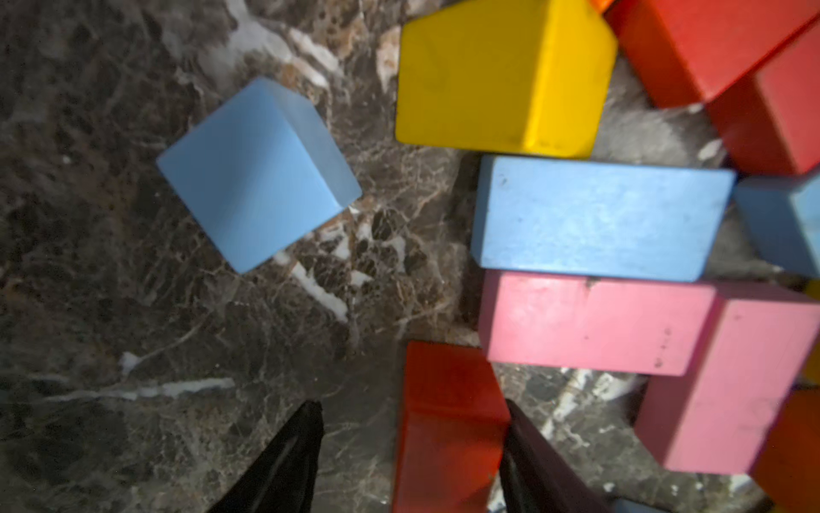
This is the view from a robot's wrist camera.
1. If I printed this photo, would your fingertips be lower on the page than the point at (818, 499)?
no
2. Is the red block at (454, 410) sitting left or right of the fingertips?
right
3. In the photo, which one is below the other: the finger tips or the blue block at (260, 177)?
the finger tips
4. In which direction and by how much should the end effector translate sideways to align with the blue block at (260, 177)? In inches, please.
left by 1.2
